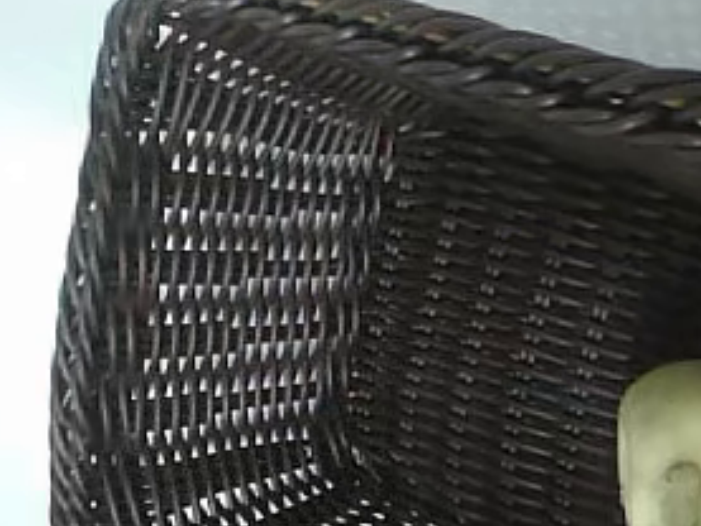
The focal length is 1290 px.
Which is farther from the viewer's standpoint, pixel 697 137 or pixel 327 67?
pixel 327 67

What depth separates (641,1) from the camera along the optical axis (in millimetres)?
341

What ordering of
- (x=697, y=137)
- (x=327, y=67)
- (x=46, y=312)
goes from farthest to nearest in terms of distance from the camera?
(x=46, y=312) > (x=327, y=67) > (x=697, y=137)

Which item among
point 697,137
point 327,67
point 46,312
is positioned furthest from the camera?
point 46,312

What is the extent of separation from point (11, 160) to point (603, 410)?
0.878 feet

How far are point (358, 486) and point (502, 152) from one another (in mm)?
117

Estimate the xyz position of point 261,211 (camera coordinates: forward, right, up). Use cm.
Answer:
(37.8, -2.5, 1.5)

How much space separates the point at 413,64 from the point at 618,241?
9.5 centimetres

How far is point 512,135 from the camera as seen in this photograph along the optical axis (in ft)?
1.21

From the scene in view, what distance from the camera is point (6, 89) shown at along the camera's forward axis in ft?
1.68

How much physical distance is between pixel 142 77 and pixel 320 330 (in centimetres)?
10.1

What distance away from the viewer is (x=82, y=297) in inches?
14.19

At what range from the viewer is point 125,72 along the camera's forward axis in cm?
34.1

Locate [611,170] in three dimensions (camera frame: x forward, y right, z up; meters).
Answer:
(0.348, 0.071, 0.025)

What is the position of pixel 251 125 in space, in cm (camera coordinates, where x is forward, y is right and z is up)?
(36.6, -2.7, 3.8)

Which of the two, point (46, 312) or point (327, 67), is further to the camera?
point (46, 312)

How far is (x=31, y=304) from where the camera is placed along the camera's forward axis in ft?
1.66

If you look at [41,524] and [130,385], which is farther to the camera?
[41,524]

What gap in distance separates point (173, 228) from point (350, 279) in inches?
2.52

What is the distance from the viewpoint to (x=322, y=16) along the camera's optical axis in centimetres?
29.4

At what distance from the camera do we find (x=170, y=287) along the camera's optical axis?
1.207ft

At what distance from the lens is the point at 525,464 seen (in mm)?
365

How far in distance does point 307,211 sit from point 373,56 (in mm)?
107
